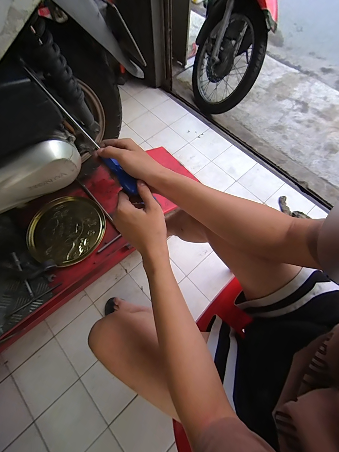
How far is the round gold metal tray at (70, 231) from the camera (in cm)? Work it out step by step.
Edge pixels: (26, 231), (105, 230)
True size ~ 27.7 cm
Size in the image = sqrt((105 - 26)**2 + (231 - 230)**2) = 79 px
Focal length ~ 200 px
Depth = focal length * true size / size in the image = 200 * 27.7 / 79 = 70.1 cm
